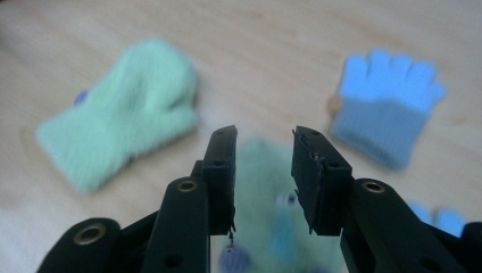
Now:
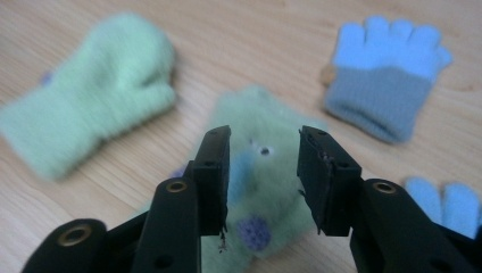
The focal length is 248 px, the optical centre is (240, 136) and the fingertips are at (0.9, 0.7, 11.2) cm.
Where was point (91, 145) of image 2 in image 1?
[121, 161]
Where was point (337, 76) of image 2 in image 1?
[342, 106]
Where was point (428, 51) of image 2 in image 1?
[424, 86]
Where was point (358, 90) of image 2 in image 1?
[362, 119]
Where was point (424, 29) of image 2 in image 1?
[421, 64]
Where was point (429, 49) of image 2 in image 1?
[425, 84]
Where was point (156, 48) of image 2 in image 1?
[181, 73]
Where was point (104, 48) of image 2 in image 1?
[134, 71]
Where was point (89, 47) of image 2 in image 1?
[120, 70]
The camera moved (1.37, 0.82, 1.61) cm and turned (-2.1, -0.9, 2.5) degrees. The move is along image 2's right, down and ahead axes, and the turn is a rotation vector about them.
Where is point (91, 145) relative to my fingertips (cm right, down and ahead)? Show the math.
In image 1: (121, 161)
Lens distortion: small
Corrected for the turn = (121, 161) rotated by (2.1, 0.9, -2.5) degrees = (127, 157)
Disparity in x = 127 - 91 = 36 px
Pixels from centre = 127 - 240 = -113 px
Depth = (focal length × move right - pixels from centre × move ahead) / disparity = (248 × 1.37 - (-113) × 1.61) / 36 = (339.76 - (-181.93)) / 36 = 521.69 / 36 = 14.5 cm
Right of the camera = (x - centre x) × depth / focal length = (91 - 240) × 14.5 / 248 = -8.7 cm
Down from the camera = (y - centre y) × depth / focal length = (145 - 136) × 14.5 / 248 = 0.5 cm
From the fingertips = (right, down, depth) - fingertips = (-8.7, 0.5, 14.5) - (0.9, 0.7, 11.2) = (-9.6, -0.2, 3.3) cm
Between the fingers? no
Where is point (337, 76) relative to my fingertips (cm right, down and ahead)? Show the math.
In image 1: (342, 106)
Lens distortion: small
Corrected for the turn = (342, 106) rotated by (2.1, 0.9, -2.5) degrees = (346, 92)
Disparity in y = 92 - 76 = 16 px
Pixels from centre = 92 - 136 = -44 px
Depth = (focal length × move down - pixels from centre × move ahead) / disparity = (248 × 0.82 - (-44) × 1.61) / 16 = (203.36 - (-70.84)) / 16 = 274.2 / 16 = 17.1 cm
Right of the camera = (x - centre x) × depth / focal length = (337 - 240) × 17.1 / 248 = 6.7 cm
Down from the camera = (y - centre y) × depth / focal length = (76 - 136) × 17.1 / 248 = -4.1 cm
From the fingertips = (right, down, depth) - fingertips = (6.7, -4.1, 17.1) - (0.9, 0.7, 11.2) = (5.8, -4.8, 5.9) cm
Between the fingers? no
